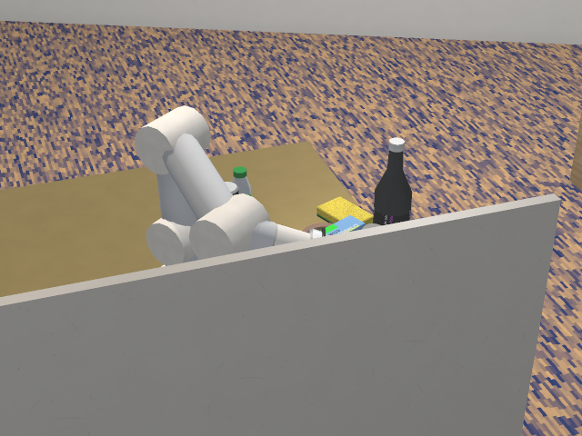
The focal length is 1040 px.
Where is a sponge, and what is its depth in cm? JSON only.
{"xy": [341, 211], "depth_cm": 235.6}
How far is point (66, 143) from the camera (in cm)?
420.6
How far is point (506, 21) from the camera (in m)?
5.097
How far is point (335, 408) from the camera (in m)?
1.676
